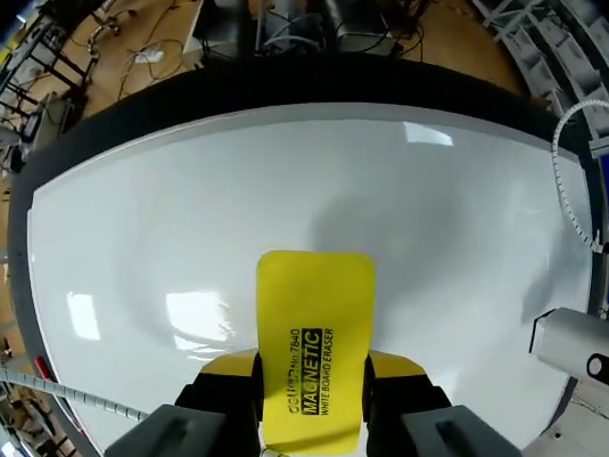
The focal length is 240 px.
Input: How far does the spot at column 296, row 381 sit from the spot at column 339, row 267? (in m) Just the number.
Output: 0.051
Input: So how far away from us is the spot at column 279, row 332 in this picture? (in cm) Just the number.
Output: 8.8
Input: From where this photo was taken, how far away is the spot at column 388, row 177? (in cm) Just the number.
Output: 17.3
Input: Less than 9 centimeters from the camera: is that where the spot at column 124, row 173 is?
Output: nope
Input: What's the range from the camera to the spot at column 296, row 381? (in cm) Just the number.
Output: 8.4
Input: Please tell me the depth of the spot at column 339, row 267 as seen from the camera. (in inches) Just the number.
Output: 3.6
